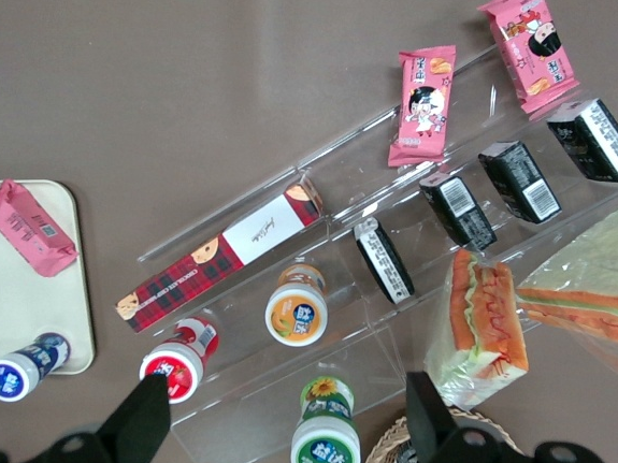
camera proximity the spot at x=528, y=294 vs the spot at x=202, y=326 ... the spot at x=528, y=294
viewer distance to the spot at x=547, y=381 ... 538 mm
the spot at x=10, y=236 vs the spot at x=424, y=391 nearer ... the spot at x=424, y=391
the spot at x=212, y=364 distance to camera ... 563 mm
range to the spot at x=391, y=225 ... 510 mm
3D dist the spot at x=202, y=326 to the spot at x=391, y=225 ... 251 mm
